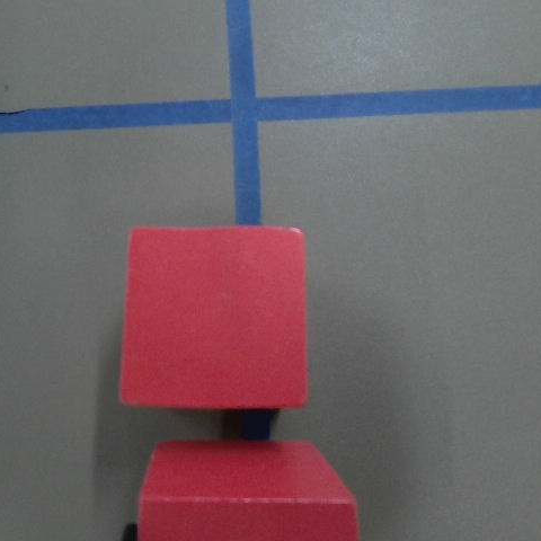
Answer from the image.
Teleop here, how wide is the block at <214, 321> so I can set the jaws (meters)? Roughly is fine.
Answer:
It's about 0.05 meters across.
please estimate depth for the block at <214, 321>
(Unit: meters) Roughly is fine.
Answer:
It's roughly 0.14 meters from the lens.
